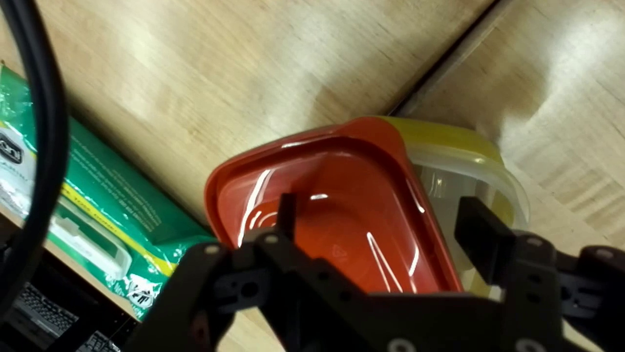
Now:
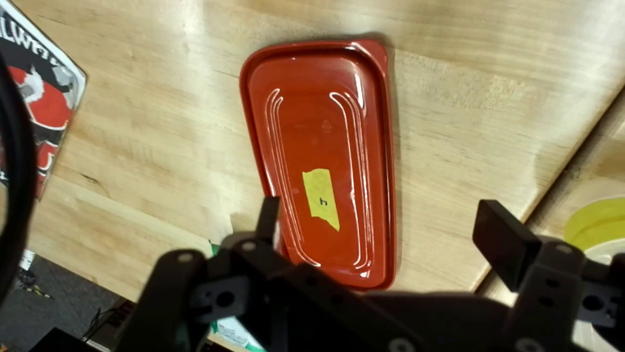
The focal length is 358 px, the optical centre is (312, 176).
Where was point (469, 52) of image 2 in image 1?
out of view
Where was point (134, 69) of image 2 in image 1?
out of view
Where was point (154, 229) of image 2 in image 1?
out of view
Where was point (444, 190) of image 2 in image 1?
[287, 78]
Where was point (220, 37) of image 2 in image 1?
out of view
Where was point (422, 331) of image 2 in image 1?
on the gripper
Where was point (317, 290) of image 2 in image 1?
on the gripper
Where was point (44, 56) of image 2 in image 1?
out of view
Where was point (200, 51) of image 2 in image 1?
out of view
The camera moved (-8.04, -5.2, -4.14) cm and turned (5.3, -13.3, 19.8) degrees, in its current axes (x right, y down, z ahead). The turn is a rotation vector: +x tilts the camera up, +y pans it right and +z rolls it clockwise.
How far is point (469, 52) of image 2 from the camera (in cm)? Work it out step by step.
Same point in image 1: out of view, so can't triangulate
Depth by eye ~ 21.8 cm
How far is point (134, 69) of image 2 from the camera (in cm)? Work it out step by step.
Same point in image 1: out of view, so can't triangulate
Depth by eye ~ 32.1 cm
